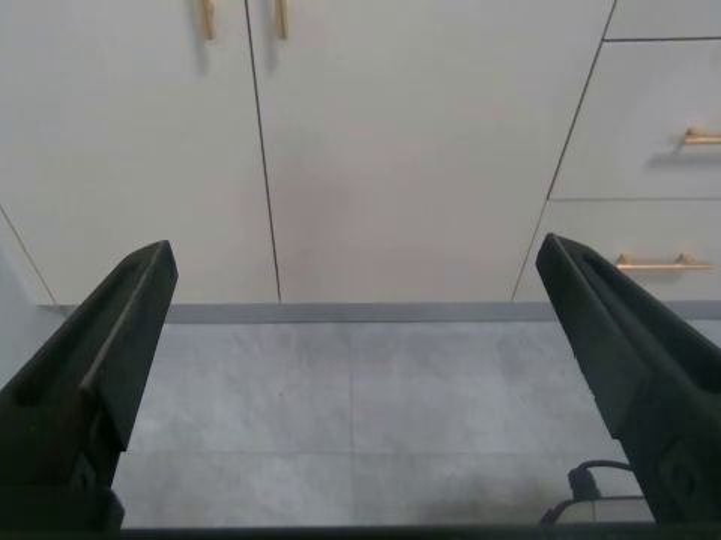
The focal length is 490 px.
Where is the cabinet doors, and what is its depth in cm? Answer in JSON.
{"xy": [415, 135], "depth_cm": 66.0}
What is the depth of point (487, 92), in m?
0.618
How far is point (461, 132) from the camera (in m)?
0.658
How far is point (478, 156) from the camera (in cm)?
68.4
